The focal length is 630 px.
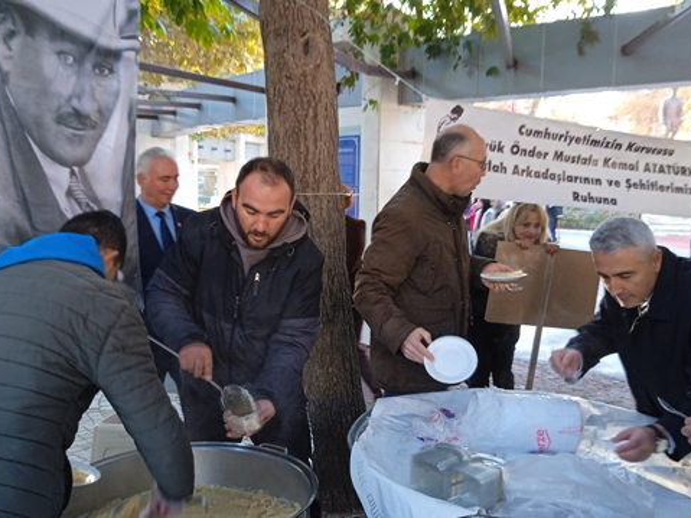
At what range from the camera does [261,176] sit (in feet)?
7.17

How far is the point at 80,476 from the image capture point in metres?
1.88

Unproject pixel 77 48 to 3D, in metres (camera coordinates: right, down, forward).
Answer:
(-1.02, -0.80, 2.38)

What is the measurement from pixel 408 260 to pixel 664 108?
5.31m

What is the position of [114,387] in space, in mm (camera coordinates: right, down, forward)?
(-515, 286, 1396)

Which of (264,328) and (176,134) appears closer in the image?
(264,328)

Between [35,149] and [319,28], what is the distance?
4.61 ft

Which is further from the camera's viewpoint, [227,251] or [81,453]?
[81,453]

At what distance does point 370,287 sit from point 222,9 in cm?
333

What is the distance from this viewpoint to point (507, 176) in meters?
3.92

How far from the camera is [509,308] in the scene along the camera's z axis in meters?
3.45

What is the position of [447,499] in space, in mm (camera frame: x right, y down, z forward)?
(241, 569, 1503)

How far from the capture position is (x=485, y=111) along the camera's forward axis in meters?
3.85

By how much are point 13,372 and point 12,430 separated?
0.12 metres

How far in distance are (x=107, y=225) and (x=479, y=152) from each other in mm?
1572

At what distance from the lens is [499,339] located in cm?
405

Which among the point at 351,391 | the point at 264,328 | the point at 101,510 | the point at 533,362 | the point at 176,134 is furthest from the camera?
the point at 176,134

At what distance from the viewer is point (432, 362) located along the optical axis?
84.8 inches

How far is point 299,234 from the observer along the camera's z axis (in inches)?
90.7

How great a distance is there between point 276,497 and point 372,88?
4.92 m

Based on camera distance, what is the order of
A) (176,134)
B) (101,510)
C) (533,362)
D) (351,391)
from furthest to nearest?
(176,134) → (533,362) → (351,391) → (101,510)

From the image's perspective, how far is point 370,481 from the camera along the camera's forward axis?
65.0 inches

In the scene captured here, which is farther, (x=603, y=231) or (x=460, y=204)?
(x=460, y=204)
